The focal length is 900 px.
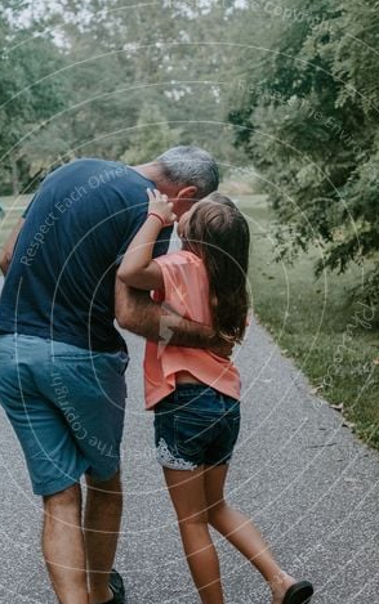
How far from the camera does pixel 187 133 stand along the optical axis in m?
8.62

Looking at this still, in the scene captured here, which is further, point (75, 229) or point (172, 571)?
point (172, 571)

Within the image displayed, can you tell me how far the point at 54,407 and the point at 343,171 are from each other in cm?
829

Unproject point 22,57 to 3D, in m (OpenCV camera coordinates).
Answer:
(-5.30, -7.75, 29.07)

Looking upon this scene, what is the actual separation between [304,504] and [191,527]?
6.37ft

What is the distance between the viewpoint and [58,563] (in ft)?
10.6

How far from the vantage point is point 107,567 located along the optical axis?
12.3 ft

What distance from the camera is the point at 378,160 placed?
31.5 ft

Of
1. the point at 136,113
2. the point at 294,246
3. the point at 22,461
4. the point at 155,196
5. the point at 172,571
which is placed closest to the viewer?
the point at 155,196

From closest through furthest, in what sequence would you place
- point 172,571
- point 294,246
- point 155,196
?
1. point 155,196
2. point 172,571
3. point 294,246

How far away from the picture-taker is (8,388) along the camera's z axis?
3286mm

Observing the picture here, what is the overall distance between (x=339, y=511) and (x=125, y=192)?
2.73m

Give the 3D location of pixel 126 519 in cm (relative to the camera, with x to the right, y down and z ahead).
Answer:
(-36, 125, 511)

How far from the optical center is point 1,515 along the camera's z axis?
5154 millimetres

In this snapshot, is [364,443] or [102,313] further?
[364,443]

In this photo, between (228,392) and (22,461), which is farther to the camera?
(22,461)

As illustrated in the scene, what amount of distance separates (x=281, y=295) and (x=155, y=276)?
1172 cm

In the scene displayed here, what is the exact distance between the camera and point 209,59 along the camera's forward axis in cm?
1306

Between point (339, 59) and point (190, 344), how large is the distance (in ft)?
18.9

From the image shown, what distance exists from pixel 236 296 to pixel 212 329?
0.16 meters

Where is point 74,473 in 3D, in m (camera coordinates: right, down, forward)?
(-0.43, 0.64, 3.33)

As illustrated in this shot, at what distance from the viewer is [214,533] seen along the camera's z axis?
191 inches

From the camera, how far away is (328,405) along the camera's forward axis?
7.60 metres
